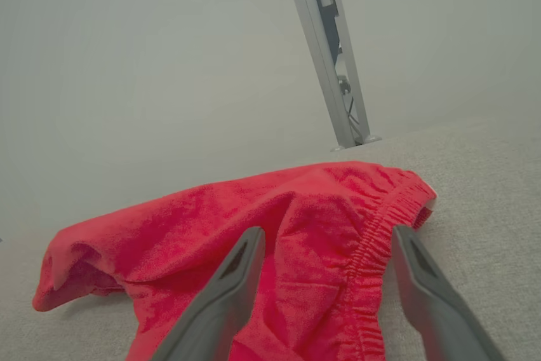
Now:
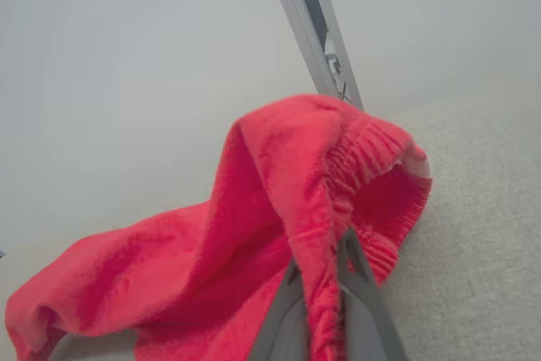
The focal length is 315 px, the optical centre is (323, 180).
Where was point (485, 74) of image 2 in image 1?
[484, 105]
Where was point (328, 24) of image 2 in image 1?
[343, 47]
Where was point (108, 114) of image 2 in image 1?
[124, 112]
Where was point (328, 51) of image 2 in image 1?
[339, 72]
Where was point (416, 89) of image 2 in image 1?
[418, 114]
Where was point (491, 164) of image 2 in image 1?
[486, 180]
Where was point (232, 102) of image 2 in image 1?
[245, 111]
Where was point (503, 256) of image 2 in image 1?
[492, 254]
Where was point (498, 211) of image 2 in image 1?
[490, 218]
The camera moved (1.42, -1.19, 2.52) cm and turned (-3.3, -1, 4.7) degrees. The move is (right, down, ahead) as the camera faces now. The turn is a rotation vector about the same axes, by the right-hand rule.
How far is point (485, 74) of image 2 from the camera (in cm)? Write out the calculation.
Match in image 1: (484, 105)
Lens distortion: small
Corrected for the turn = (484, 105) rotated by (3.3, 1, -4.7) degrees = (486, 71)
Parallax in y = 71 - 74 = -3 px, too small to triangulate
Estimated depth ≈ 53.6 cm
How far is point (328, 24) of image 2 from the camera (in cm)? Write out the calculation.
Match in image 1: (343, 47)
Lens distortion: small
Corrected for the turn = (343, 47) rotated by (3.3, 1, -4.7) degrees = (337, 23)
Parallax in x = 337 - 328 = 9 px, too small to triangulate
Estimated depth ≈ 50.0 cm
